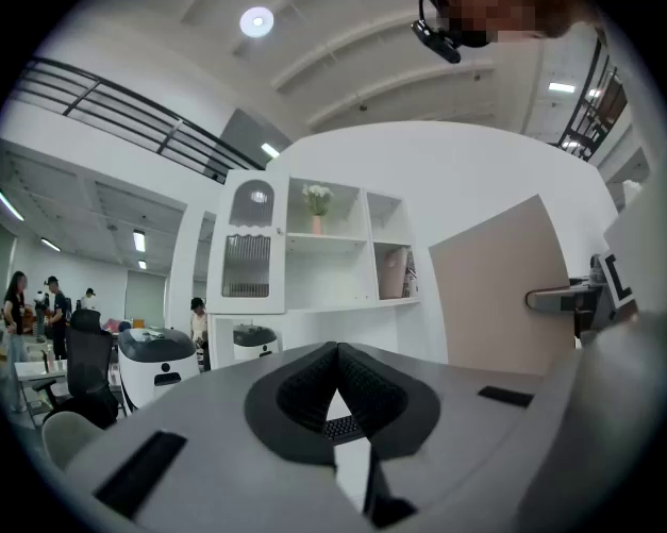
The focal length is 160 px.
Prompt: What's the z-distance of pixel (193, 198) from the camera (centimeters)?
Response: 141.9cm

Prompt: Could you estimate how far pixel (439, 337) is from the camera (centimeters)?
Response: 72.4cm

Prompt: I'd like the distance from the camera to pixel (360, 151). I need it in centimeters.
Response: 141.5cm

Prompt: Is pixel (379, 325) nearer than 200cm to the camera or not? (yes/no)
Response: yes

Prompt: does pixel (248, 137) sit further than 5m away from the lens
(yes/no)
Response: no

